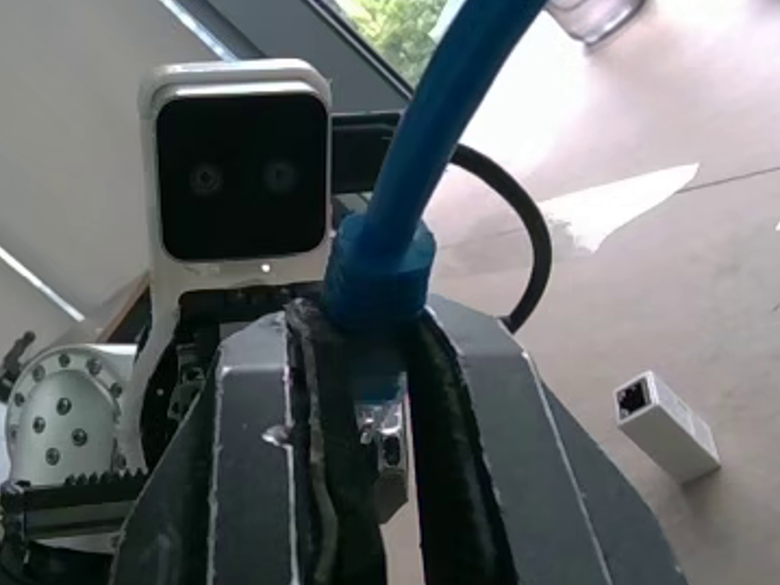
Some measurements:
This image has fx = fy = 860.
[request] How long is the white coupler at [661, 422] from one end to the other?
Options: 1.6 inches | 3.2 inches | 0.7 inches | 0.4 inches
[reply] 1.6 inches
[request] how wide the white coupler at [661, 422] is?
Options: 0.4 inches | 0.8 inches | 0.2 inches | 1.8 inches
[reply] 0.8 inches
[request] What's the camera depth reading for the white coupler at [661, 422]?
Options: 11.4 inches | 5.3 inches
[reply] 11.4 inches
